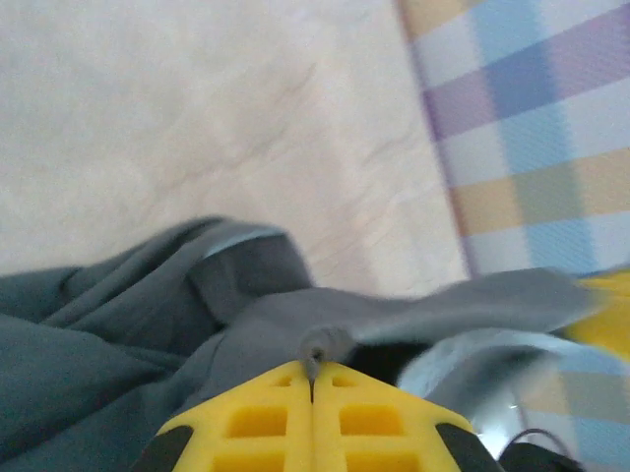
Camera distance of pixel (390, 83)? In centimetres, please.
Around 53cm.
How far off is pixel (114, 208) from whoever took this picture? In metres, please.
Around 0.25m.
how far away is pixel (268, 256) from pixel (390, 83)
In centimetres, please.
Around 36cm.
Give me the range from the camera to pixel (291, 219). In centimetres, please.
Around 36cm.
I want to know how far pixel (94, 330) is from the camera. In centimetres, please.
Around 20cm.
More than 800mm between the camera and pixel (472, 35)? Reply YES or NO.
NO.
